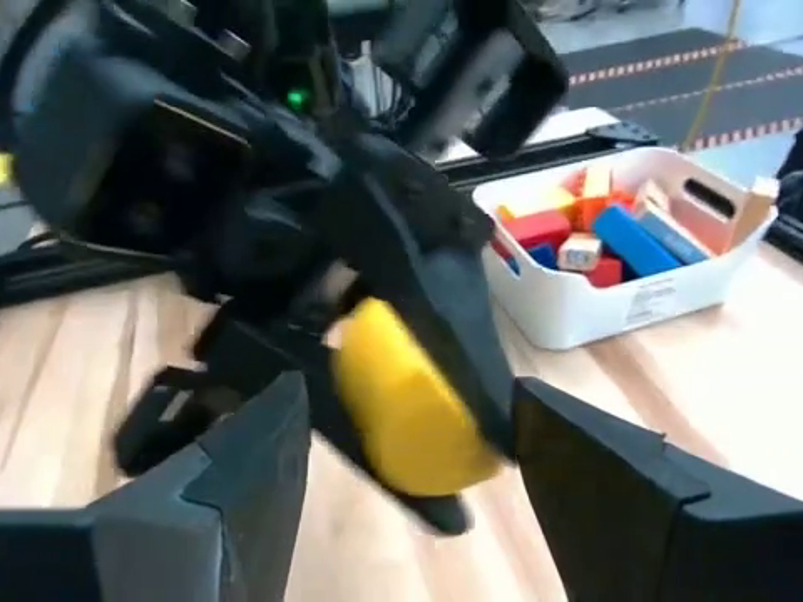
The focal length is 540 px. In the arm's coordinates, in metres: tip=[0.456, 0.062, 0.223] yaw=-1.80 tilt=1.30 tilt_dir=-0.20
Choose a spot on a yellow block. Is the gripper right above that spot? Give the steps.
Yellow block: pixel (430, 457)
Spot straight below the gripper: (415, 396)
Offset right in the picture ~ 0.002 m
Offset up in the picture ~ -0.005 m
Picture right, in the arm's axes = (cos(yaw), sin(yaw)) = (cos(-1.80), sin(-1.80)) = (-0.227, -0.974)
Picture up, in the arm's axes = (-sin(yaw), cos(yaw)) = (0.974, -0.227)
Move = offset right * picture right + offset up * picture up = 0.002 * (-0.227, -0.974) + (-0.005) * (0.974, -0.227) = (-0.005, -0.001) m
Goal = tip + move = (0.456, 0.062) + (-0.005, -0.001) = (0.451, 0.061) m
Distance to move = sqrt((-0.005)**2 + (-0.001)**2) = 0.005 m
Lined up (within 0.02 m)? 0.005 < 0.02, so yes
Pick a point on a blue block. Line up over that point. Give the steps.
Blue block: pixel (619, 233)
Spot straight below the gripper: (415, 396)
Offset right in the picture ~ 0.171 m
Offset up in the picture ~ 0.288 m
Picture right, in the arm's axes = (cos(yaw), sin(yaw)) = (cos(-1.80), sin(-1.80)) = (-0.227, -0.974)
Picture up, in the arm's axes = (-sin(yaw), cos(yaw)) = (0.974, -0.227)
Move = offset right * picture right + offset up * picture up = 0.171 * (-0.227, -0.974) + 0.288 * (0.974, -0.227) = (0.242, -0.232) m
Goal = tip + move = (0.456, 0.062) + (0.242, -0.232) = (0.698, -0.170) m
Distance to move = sqrt(0.242**2 + (-0.232)**2) = 0.335 m
Lined up before moving (within 0.02 m)? 0.335 >= 0.02, so no
